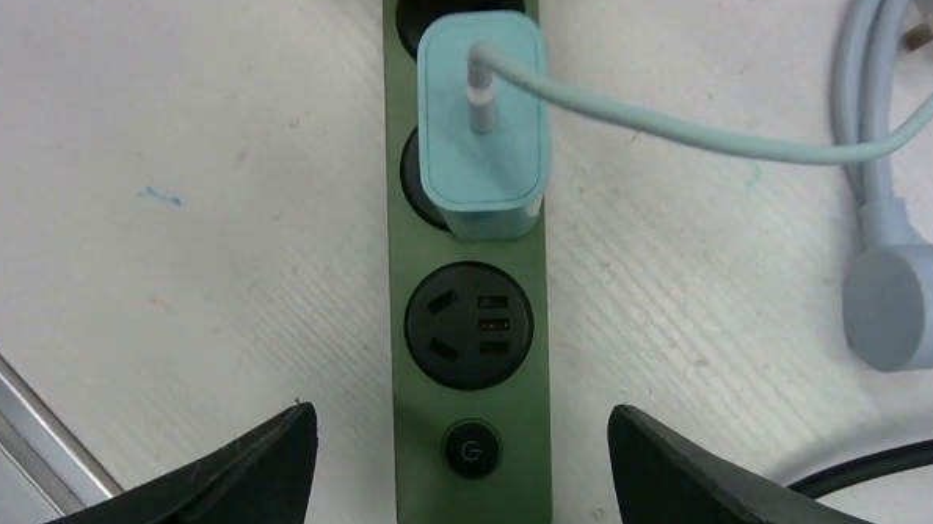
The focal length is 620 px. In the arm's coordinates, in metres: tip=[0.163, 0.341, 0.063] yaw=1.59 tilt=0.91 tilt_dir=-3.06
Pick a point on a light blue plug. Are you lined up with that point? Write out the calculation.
Light blue plug: pixel (483, 179)
Where the gripper would land if lowered vertically: (470, 413)
Gap right in the image ≈ 0.007 m
Gap up in the image ≈ 0.053 m
Image right, in the arm's axes = (cos(yaw), sin(yaw)) = (cos(1.59), sin(1.59)) = (-0.019, 1.000)
Image up, in the arm's axes = (-sin(yaw), cos(yaw)) = (-1.000, -0.019)
Move = gap right × image right + gap up × image up = 0.007 × (-0.019, 1.000) + 0.053 × (-1.000, -0.019) = (-0.053, 0.006) m
Goal = tip + move = (0.163, 0.341) + (-0.053, 0.006) = (0.110, 0.347) m
Distance to move = √((-0.053)² + 0.006²) = 0.053 m
Lined up (within 0.02 m)? 0.053 ≥ 0.02, so no
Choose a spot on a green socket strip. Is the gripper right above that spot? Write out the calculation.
Green socket strip: pixel (494, 510)
Where the gripper would land if lowered vertically: (470, 413)
Gap right in the image ≈ 0.006 m
Gap up in the image ≈ -0.028 m
Image right, in the arm's axes = (cos(yaw), sin(yaw)) = (cos(1.59), sin(1.59)) = (-0.019, 1.000)
Image up, in the arm's axes = (-sin(yaw), cos(yaw)) = (-1.000, -0.019)
Move = gap right × image right + gap up × image up = 0.006 × (-0.019, 1.000) + (-0.028) × (-1.000, -0.019) = (0.028, 0.007) m
Goal = tip + move = (0.163, 0.341) + (0.028, 0.007) = (0.191, 0.348) m
Distance to move = √(0.028² + 0.007²) = 0.029 m
Lined up (within 0.02 m)? 0.029 ≥ 0.02, so no
